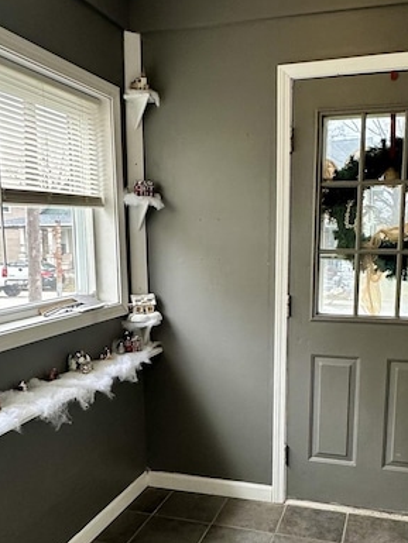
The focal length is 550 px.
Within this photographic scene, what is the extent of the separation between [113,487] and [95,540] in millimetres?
287

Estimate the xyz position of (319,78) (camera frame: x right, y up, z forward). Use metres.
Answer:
(0.54, 0.87, 2.67)

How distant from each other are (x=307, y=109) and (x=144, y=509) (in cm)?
215

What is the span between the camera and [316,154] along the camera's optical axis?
268 centimetres

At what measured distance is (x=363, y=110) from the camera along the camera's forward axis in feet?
8.59

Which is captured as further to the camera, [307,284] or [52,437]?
[307,284]

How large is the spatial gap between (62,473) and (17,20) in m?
1.78

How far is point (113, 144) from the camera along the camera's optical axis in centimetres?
279

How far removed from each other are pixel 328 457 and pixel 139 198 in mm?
1620

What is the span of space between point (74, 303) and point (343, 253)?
1.29 meters

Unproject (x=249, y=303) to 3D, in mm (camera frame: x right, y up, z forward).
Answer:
(232, -178, 2810)

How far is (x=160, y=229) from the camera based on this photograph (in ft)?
9.64

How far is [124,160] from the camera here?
291 cm

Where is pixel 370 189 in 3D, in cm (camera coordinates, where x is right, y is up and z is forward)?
(78, 37, 263)

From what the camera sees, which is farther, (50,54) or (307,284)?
(307,284)

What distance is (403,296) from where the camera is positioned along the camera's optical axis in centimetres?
260

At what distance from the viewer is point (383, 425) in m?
2.64

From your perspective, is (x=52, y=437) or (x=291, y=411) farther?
(x=291, y=411)

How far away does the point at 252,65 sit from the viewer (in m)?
2.76

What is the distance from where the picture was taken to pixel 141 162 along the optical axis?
292 cm

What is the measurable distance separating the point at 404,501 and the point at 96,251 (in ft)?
6.49
